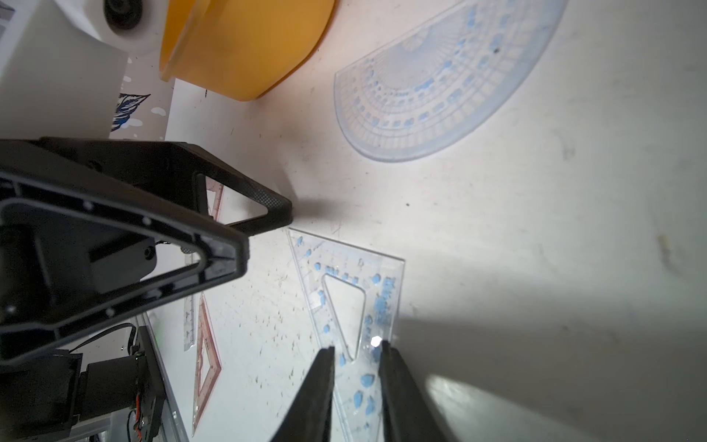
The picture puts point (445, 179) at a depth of ninety-two millimetres.
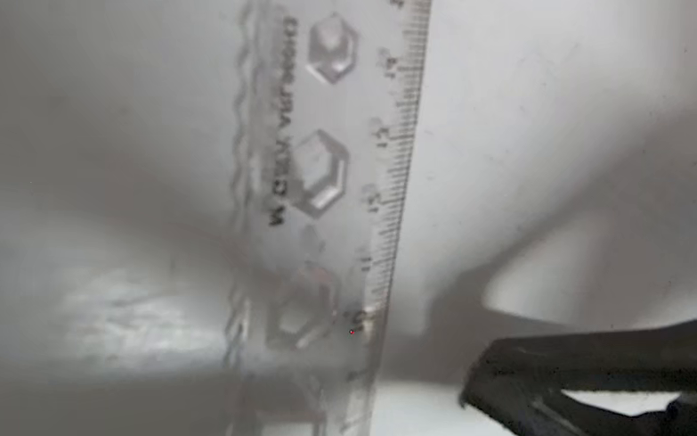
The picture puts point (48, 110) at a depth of sixty-three millimetres.
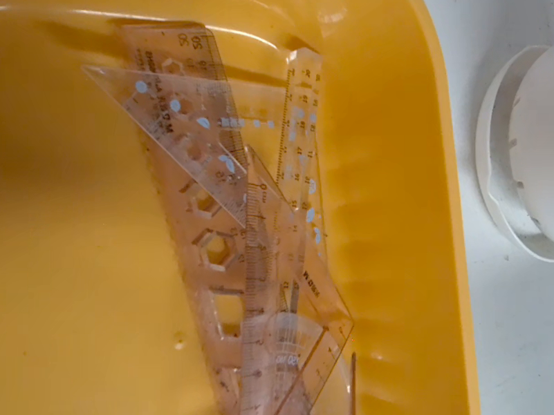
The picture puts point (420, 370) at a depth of one hundred sixty-seven millimetres.
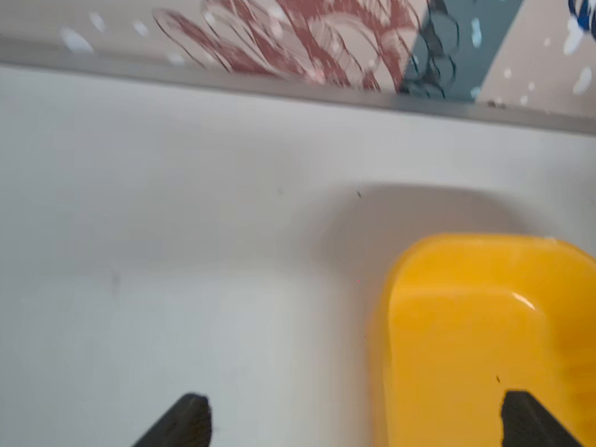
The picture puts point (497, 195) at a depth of three hundred ten millimetres.
